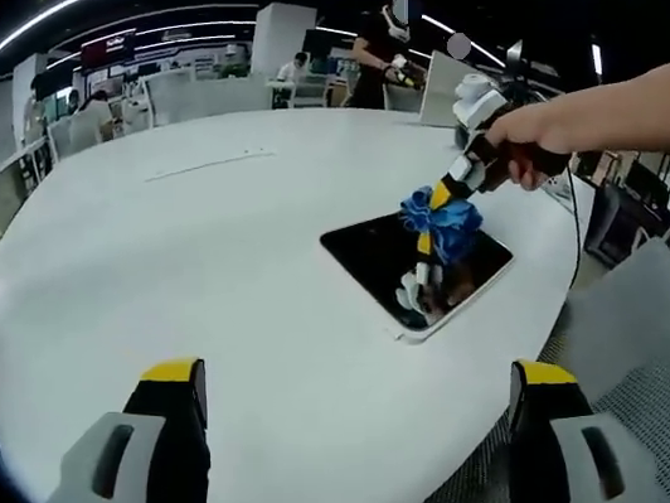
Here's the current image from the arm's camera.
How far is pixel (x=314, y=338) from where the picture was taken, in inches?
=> The estimated depth of pixel (x=314, y=338) from the camera is 9 in.
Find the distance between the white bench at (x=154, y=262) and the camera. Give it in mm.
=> In camera coordinates, the white bench at (x=154, y=262) has a depth of 277 mm.
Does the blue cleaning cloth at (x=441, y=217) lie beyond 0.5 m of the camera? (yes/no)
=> no
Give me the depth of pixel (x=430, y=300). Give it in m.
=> Relative to the camera, pixel (x=430, y=300) sits at a depth of 0.26 m.
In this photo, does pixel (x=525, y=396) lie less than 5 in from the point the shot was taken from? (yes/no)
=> yes
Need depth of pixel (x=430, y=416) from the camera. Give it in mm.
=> In camera coordinates, pixel (x=430, y=416) has a depth of 167 mm.
